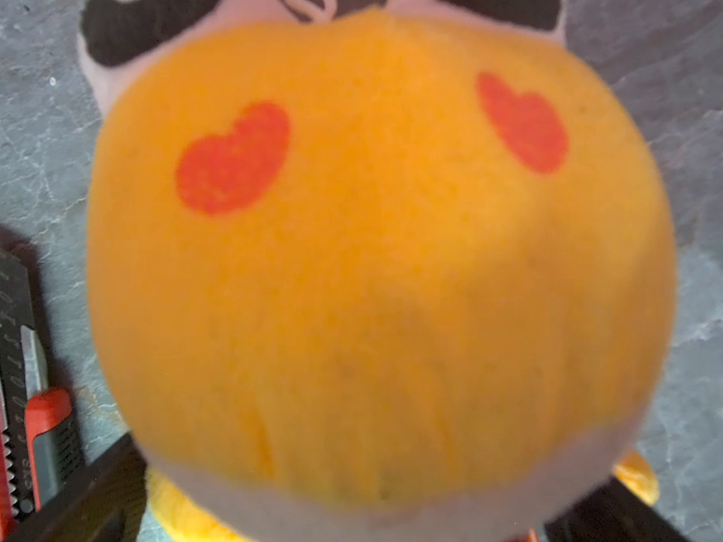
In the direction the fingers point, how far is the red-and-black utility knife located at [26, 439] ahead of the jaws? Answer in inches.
1.2 in.

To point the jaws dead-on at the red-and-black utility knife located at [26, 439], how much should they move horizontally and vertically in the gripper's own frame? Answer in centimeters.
10.3 cm to the left and 3.4 cm down.

